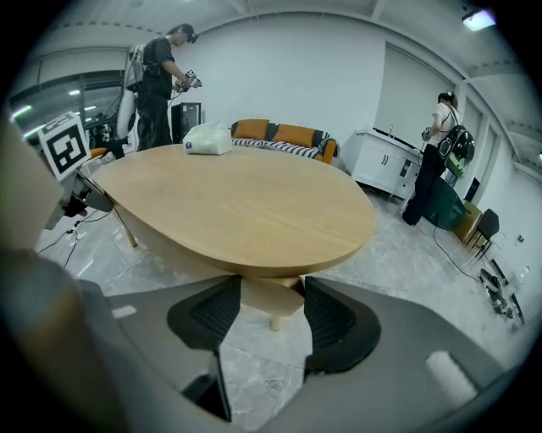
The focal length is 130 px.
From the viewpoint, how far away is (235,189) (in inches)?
6.68

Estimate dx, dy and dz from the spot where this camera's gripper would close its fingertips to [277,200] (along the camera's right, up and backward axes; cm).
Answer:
(1.3, 7.1, -5.1)

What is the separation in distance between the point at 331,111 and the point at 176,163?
211.2 cm

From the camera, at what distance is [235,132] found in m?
1.892

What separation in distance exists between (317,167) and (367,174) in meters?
1.527

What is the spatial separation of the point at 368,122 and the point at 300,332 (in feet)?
7.879

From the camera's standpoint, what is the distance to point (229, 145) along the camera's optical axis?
0.378 metres

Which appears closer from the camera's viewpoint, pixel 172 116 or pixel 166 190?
pixel 166 190

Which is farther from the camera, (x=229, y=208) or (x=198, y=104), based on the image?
(x=198, y=104)

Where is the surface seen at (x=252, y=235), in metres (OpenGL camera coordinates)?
(-0.016, -0.017, -0.106)

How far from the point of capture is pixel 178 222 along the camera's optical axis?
10.6cm

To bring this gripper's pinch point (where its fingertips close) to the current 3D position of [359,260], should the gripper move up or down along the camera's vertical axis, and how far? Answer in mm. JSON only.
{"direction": "down", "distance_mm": 214}

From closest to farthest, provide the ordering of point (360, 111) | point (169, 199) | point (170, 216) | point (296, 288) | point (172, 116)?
1. point (296, 288)
2. point (170, 216)
3. point (169, 199)
4. point (360, 111)
5. point (172, 116)

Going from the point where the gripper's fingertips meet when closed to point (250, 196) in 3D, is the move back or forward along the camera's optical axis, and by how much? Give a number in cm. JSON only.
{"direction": "forward", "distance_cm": 5.2}

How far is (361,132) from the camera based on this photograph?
1.241 meters

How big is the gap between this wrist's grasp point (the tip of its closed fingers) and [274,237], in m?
0.036

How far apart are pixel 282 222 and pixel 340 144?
7.008ft

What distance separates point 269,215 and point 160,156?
18.47 inches

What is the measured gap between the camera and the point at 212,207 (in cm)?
13.1

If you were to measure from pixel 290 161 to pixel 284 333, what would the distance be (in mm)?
571

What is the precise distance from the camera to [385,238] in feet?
2.695

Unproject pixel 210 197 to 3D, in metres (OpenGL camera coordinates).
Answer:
(-0.075, 0.022, -0.148)

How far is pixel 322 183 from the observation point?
231 mm

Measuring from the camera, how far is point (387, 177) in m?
1.273

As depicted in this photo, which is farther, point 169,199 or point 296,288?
point 169,199

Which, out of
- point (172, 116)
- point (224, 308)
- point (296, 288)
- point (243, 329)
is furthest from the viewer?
point (172, 116)

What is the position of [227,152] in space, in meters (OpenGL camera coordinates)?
(-0.147, 0.205, -0.385)
